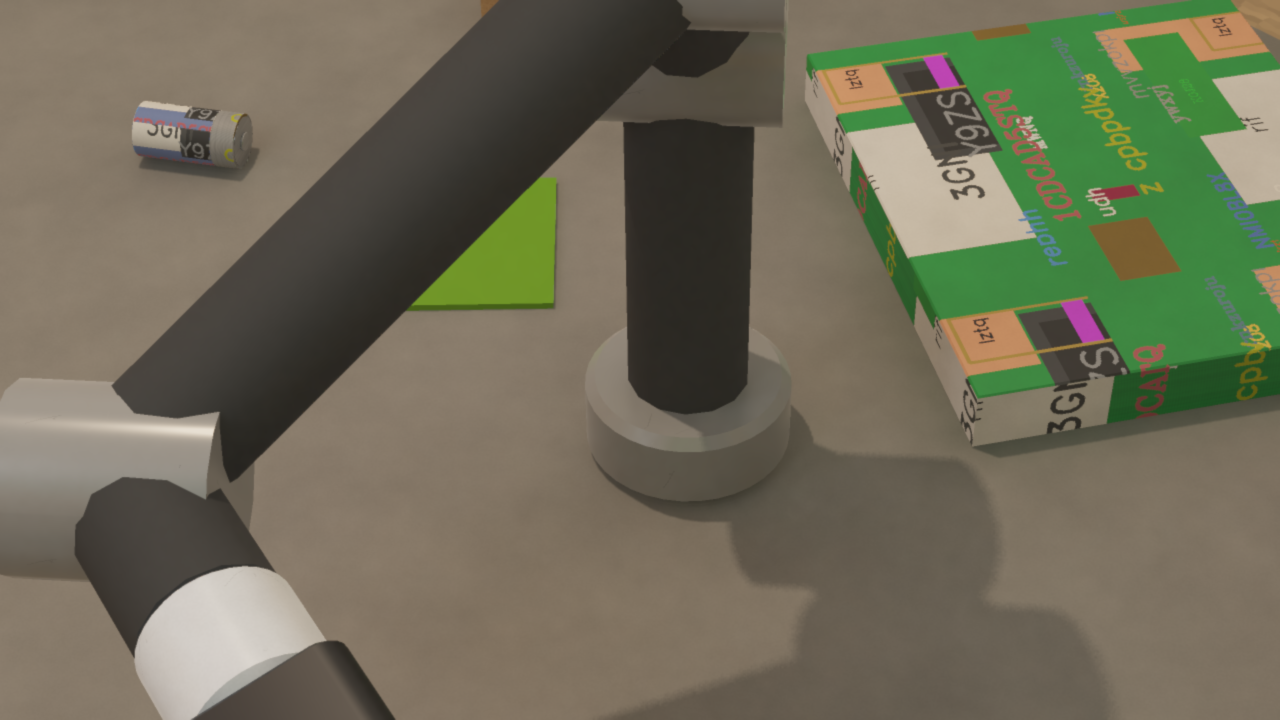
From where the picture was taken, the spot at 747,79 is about 796 millimetres away.
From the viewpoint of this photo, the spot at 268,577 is 674 millimetres away.
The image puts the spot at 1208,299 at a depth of 971 millimetres.
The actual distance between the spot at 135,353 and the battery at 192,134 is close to 130 millimetres.
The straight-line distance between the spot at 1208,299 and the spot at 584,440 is 267 millimetres.
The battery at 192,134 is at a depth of 1076 millimetres.
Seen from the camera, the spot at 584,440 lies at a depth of 952 millimetres.
